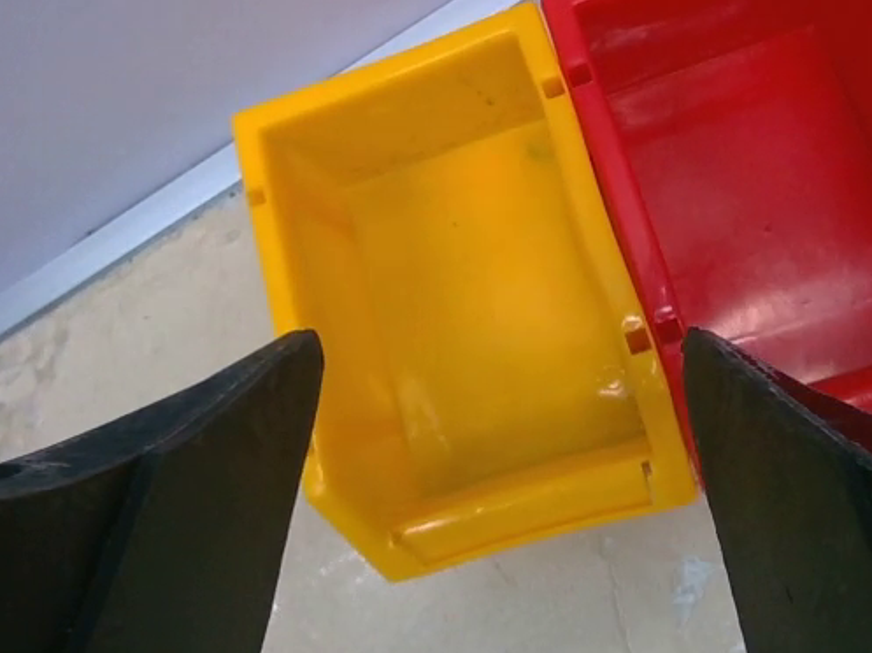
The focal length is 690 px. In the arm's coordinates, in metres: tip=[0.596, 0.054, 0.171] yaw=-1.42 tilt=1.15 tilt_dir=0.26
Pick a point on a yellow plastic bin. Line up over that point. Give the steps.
Yellow plastic bin: pixel (430, 222)
Spot straight below the gripper: (581, 395)
Offset right in the image ≈ -0.065 m
Offset up in the image ≈ 0.078 m
Image right, in the arm's axes = (cos(yaw), sin(yaw)) = (cos(-1.42), sin(-1.42)) = (0.150, -0.989)
Image up, in the arm's axes = (-sin(yaw), cos(yaw)) = (0.989, 0.150)
Move = offset right · image right + offset up · image up = -0.065 · (0.150, -0.989) + 0.078 · (0.989, 0.150) = (0.067, 0.076) m
New position = tip + move = (0.596, 0.054) + (0.067, 0.076) = (0.663, 0.130) m
Distance to move = √(0.067² + 0.076²) = 0.101 m
Lined up to begin with (within 0.02 m)? 0.101 ≥ 0.02, so no
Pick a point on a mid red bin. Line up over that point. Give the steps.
Mid red bin: pixel (790, 102)
Spot straight below the gripper: (581, 395)
Offset right in the image ≈ 0.093 m
Offset up in the image ≈ 0.120 m
Image right, in the arm's axes = (cos(yaw), sin(yaw)) = (cos(-1.42), sin(-1.42)) = (0.150, -0.989)
Image up, in the arm's axes = (-sin(yaw), cos(yaw)) = (0.989, 0.150)
Move = offset right · image right + offset up · image up = 0.093 · (0.150, -0.989) + 0.120 · (0.989, 0.150) = (0.133, -0.074) m
New position = tip + move = (0.596, 0.054) + (0.133, -0.074) = (0.729, -0.020) m
Distance to move = √(0.133² + (-0.074)²) = 0.152 m
Lined up to begin with (within 0.02 m)? 0.152 ≥ 0.02, so no
